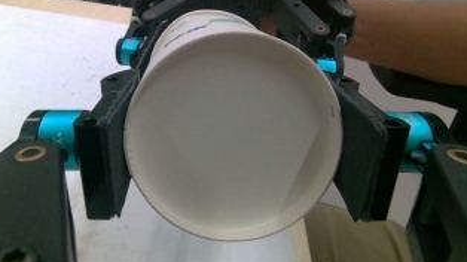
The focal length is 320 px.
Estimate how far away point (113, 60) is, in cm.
41.5
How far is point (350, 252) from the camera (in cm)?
33.2
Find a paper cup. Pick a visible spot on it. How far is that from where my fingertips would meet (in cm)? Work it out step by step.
Where the fingertips would meet: pixel (224, 112), depth: about 11.4 cm
Paper cup: pixel (234, 133), depth: about 8.2 cm
Forward = object depth - fingertip depth = 8.2 - 11.4 = -3.2 cm
Right of the fingertips: about 0.0 cm
Down from the fingertips: about 0.3 cm
Total distance = sqrt(forward^2 + right^2 + down^2) = sqrt((-3.2)^2 + 0.0^2 + 0.3^2) = 3.2 cm
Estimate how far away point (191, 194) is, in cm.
8.4
